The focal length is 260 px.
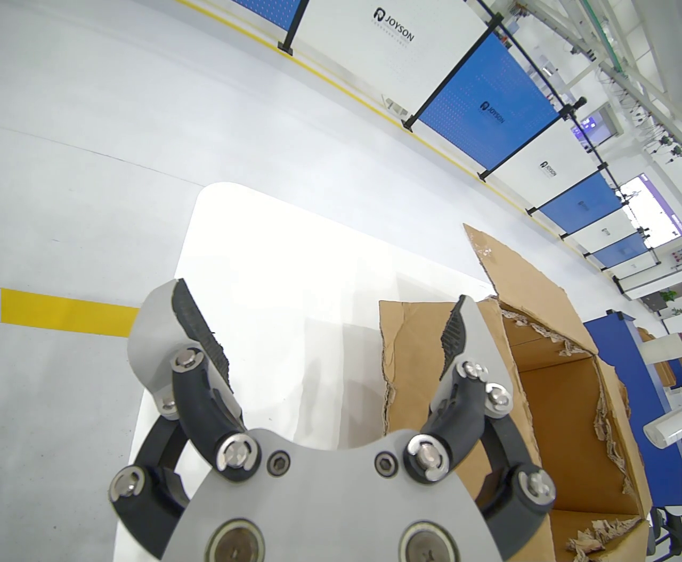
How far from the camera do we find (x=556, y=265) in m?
3.374

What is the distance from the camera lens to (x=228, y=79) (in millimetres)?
1508

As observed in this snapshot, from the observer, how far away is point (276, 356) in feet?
0.910

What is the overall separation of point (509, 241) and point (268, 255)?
10.805ft

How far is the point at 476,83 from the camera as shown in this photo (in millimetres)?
2384

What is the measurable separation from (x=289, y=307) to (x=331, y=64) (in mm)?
2781

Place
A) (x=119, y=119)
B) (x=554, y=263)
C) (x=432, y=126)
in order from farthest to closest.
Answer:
(x=554, y=263), (x=432, y=126), (x=119, y=119)

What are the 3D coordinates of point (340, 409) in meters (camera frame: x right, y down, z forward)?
(0.011, 0.141, 0.290)

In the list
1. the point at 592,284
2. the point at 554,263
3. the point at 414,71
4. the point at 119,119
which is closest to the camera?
the point at 119,119

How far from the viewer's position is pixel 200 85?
1.363m

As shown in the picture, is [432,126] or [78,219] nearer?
[78,219]

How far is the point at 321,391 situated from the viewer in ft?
0.943

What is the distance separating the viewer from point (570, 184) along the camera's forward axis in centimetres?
330.2

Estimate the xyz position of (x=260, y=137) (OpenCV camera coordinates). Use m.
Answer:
(-0.404, -0.852, 1.431)

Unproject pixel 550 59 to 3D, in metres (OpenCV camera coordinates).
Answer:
(2.107, -2.188, 2.178)

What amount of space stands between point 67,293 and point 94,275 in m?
0.086

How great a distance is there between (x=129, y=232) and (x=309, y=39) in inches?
89.42

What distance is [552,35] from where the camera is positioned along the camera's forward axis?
2.020 meters

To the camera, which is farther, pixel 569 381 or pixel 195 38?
pixel 195 38

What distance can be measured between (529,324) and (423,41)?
9.415ft

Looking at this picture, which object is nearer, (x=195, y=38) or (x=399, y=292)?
(x=399, y=292)

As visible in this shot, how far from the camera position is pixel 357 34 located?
2.018m

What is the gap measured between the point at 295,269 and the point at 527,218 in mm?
4418
